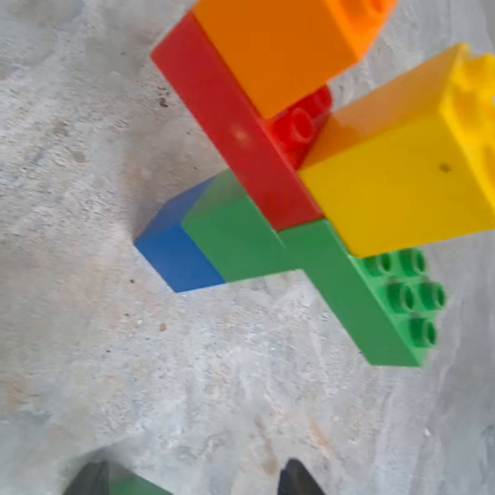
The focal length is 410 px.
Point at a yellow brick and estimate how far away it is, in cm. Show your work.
Location: (413, 171)
Opposite edges: (381, 86), (463, 234)
Span in the image = √((463 - 381)² + (234 - 86)²) = 169 px
Real span ≈ 4.2 cm
Distance = focal length × real span / span in the image = 410 × 4.2 / 169 = 10.2 cm
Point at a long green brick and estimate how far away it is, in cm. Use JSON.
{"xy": [379, 294], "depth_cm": 12.8}
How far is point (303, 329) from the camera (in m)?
0.245
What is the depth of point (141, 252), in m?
0.188
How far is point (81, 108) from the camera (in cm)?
18.4
